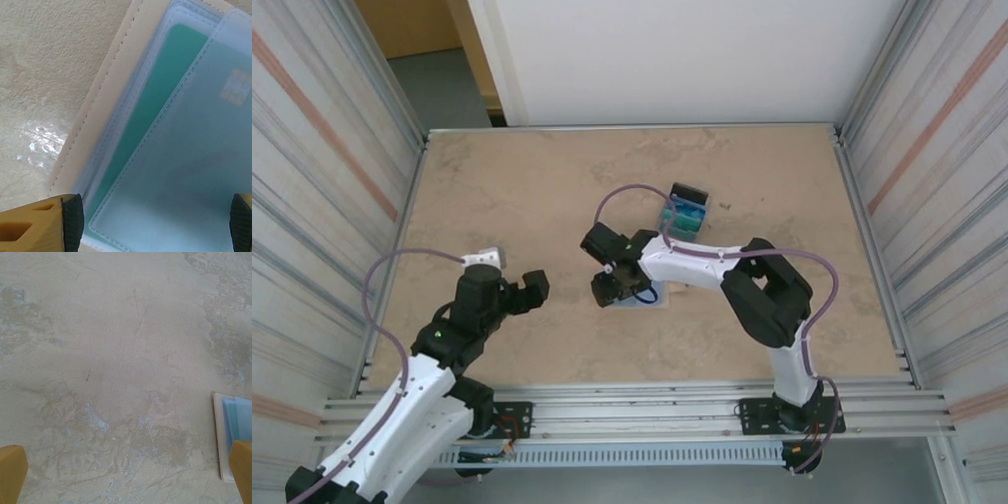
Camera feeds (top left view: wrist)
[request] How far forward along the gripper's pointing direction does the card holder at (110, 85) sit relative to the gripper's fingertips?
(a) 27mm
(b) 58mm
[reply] (a)
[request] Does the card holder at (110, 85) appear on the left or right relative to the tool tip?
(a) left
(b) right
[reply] (a)
